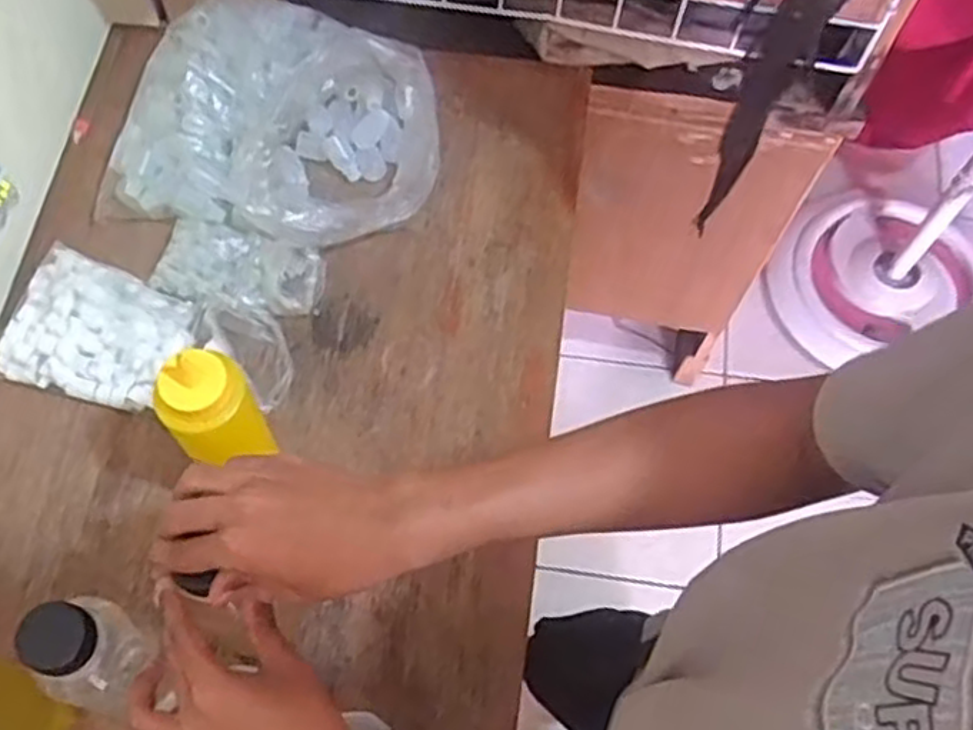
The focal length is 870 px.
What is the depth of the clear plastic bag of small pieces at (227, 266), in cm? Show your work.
Opposite edges: (162, 251), (322, 296)
True size ≈ 14.4 cm
Size in the image = √((322 - 162)² + (296 - 251)²) = 166 px
Depth = focal length × true size / size in the image = 870 × 14.4 / 166 = 75.5 cm
